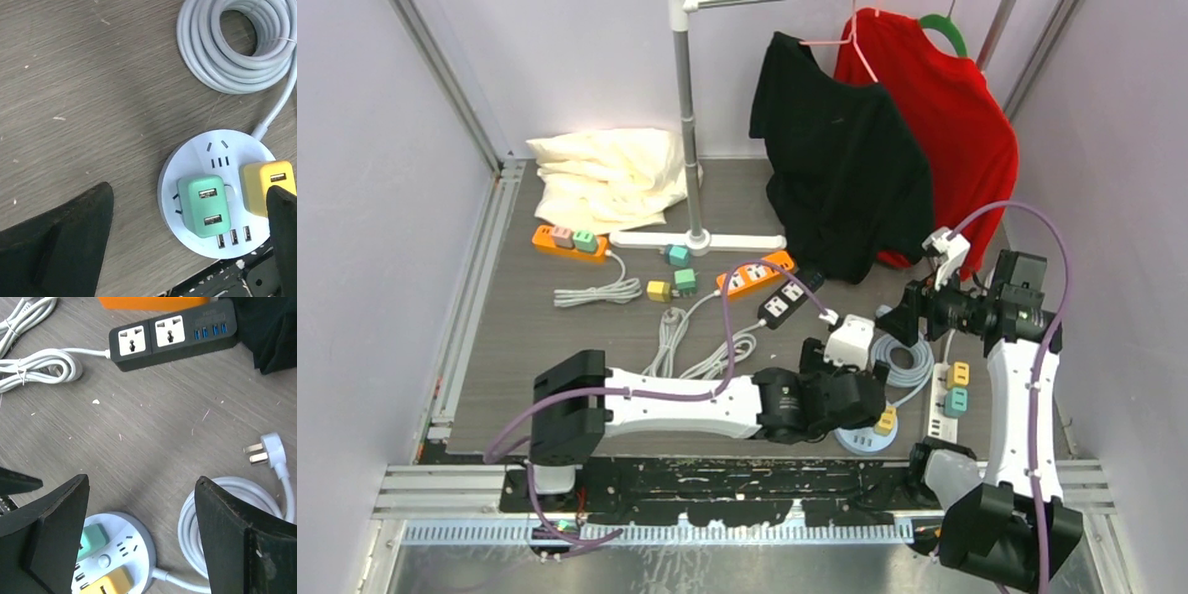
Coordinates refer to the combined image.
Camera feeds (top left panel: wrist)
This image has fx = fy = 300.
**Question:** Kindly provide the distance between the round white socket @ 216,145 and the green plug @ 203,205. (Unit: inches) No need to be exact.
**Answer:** 3

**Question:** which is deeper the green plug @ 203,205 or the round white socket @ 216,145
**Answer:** round white socket

